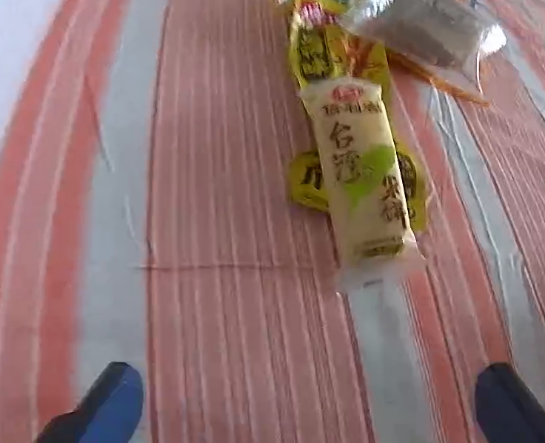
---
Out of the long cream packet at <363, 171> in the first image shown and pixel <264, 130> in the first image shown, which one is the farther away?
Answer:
Pixel <264, 130> in the first image shown
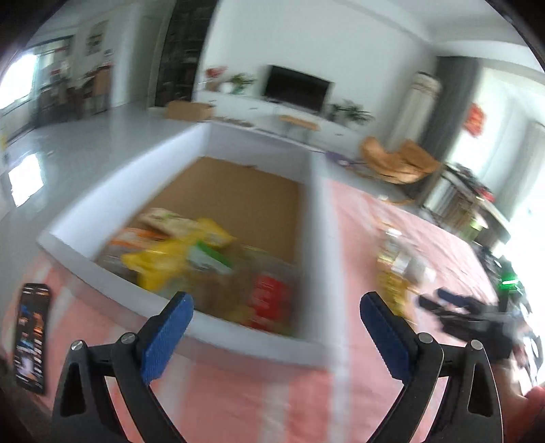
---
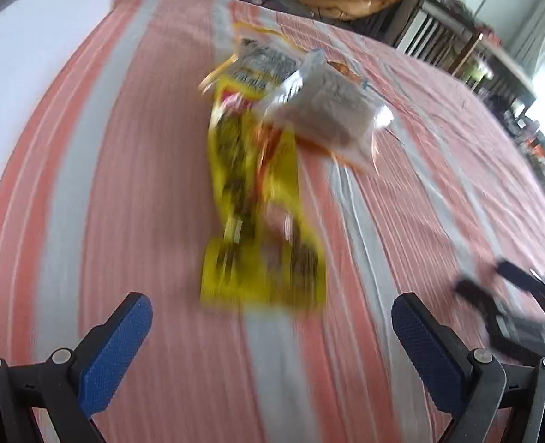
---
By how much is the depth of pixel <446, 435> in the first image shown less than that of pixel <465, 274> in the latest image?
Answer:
4.0 cm
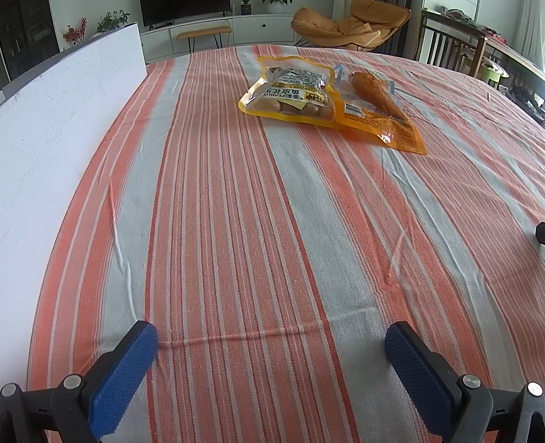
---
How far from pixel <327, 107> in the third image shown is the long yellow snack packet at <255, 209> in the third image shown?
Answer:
10.7 cm
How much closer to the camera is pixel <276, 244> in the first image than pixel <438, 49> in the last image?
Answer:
137.9 cm
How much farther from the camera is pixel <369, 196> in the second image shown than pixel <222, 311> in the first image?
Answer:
44.1 cm
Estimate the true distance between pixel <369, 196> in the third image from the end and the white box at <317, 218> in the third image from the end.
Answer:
44.7 cm
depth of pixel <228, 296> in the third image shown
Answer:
14.4 cm
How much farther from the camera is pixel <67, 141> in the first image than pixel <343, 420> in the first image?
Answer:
4.8 cm
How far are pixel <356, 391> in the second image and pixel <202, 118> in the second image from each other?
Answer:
283.7 cm
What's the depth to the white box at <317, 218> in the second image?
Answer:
26.8 cm
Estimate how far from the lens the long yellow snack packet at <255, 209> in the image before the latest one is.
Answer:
16.3 cm
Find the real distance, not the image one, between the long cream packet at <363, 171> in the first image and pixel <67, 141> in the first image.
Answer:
14.8 cm
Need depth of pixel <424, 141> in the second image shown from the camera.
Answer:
207.7 cm
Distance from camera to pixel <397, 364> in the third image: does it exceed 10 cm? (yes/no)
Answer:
Yes
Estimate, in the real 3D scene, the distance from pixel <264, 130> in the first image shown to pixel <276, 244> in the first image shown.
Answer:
6.9 cm
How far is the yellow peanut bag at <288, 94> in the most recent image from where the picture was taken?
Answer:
22.1 cm
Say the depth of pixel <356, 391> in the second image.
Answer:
19.8 cm
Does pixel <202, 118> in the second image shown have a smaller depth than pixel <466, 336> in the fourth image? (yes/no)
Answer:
No
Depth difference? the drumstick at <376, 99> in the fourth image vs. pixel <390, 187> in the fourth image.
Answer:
7.6 cm
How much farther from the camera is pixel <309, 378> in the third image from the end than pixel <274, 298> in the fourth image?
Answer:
8.3 cm
